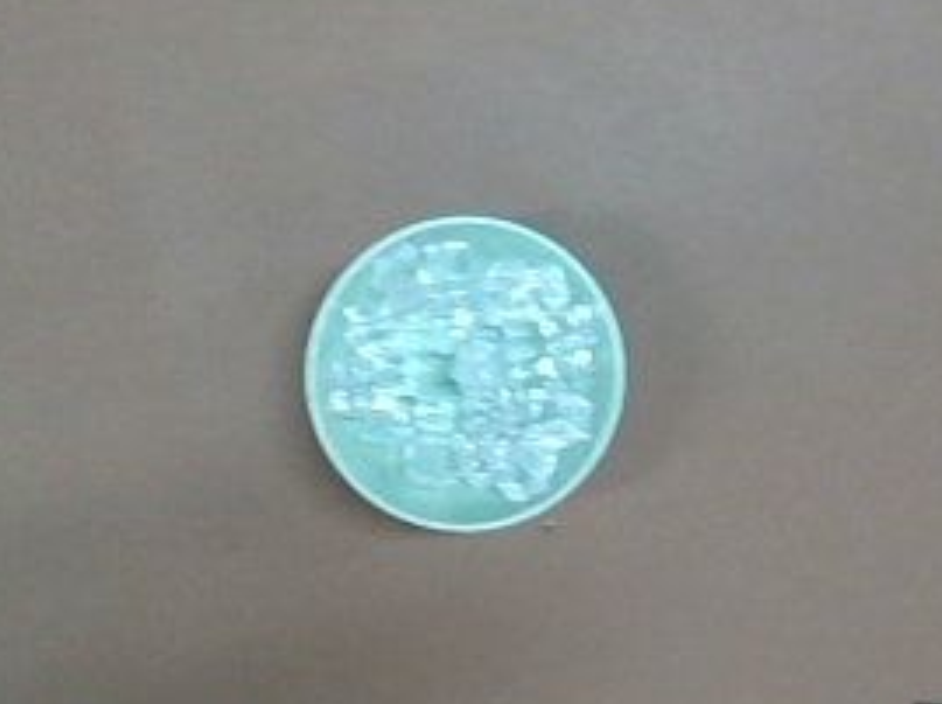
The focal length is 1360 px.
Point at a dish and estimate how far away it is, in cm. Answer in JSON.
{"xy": [327, 404], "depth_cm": 58.5}
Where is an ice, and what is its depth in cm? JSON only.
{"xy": [467, 369], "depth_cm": 60.4}
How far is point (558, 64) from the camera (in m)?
0.64
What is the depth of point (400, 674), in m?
0.63
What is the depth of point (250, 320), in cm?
62.1
